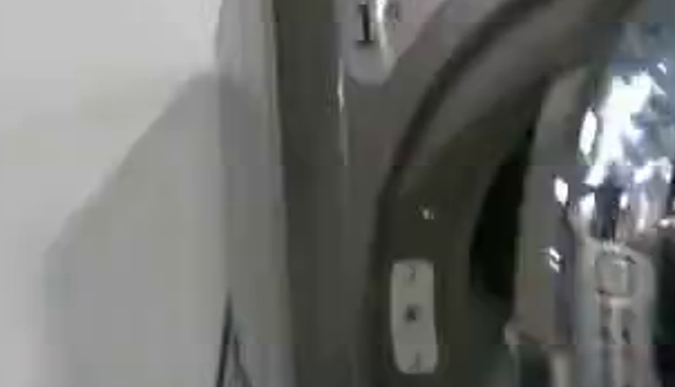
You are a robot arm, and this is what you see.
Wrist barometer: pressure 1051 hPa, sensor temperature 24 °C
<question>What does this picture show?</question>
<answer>It is a blurry close-up of a grey appliance-like object with a curved rim and a shiny, reflective part on the right, beside a pale wall-like surface on the left.</answer>
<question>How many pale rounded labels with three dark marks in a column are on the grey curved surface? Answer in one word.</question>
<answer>One</answer>
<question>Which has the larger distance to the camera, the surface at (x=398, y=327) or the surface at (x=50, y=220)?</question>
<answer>The surface at (x=50, y=220)</answer>
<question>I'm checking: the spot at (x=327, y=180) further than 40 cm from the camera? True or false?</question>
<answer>True</answer>
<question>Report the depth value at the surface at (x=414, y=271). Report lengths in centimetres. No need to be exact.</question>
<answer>55 cm</answer>
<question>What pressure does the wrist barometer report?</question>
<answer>The wrist barometer reports a pressure of 1051 hPa.</answer>
